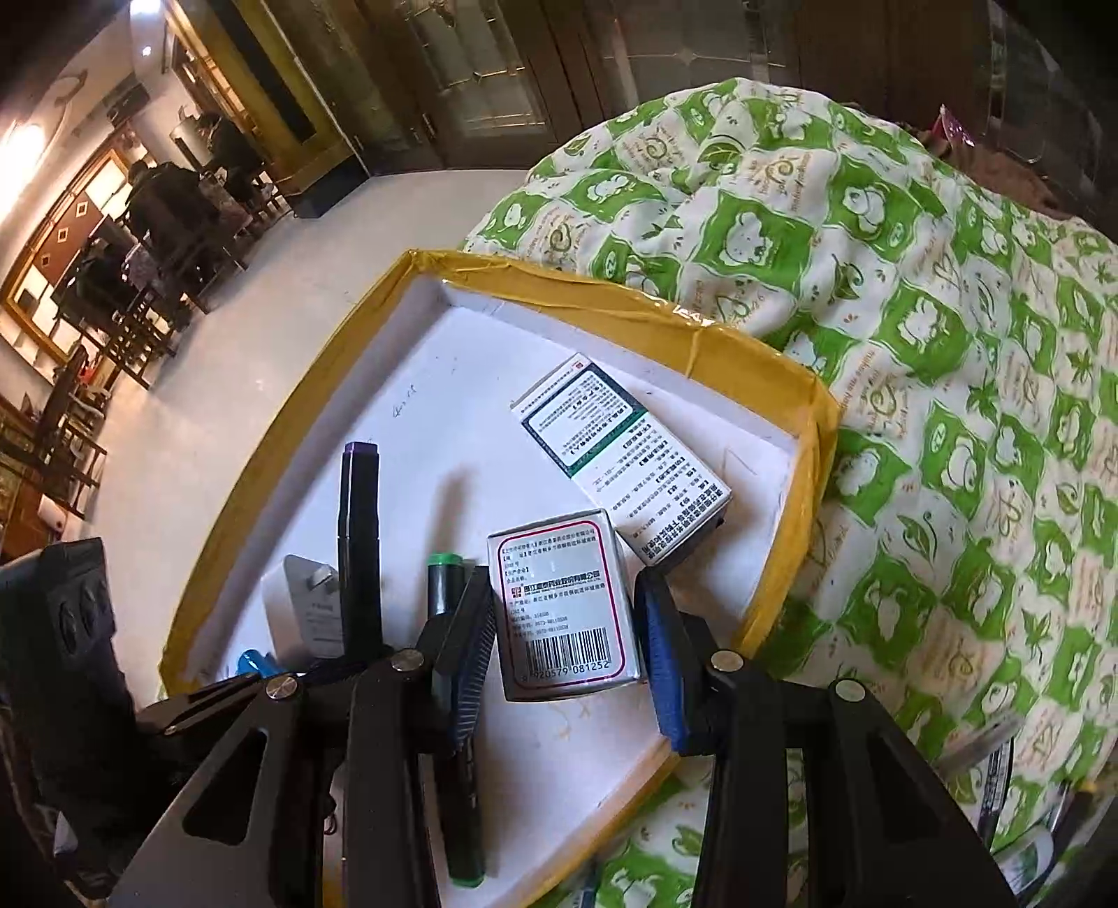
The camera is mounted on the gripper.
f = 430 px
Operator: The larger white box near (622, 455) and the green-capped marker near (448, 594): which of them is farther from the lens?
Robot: The green-capped marker.
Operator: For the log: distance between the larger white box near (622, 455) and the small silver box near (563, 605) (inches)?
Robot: Approx. 2.0in.
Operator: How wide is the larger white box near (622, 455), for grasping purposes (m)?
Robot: Approx. 0.032m.
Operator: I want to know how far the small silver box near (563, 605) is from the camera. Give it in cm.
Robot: Approx. 10.3cm.
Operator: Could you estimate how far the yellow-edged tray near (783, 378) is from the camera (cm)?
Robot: Approx. 12.4cm.
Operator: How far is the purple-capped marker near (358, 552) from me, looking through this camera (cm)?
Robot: Approx. 14.3cm.
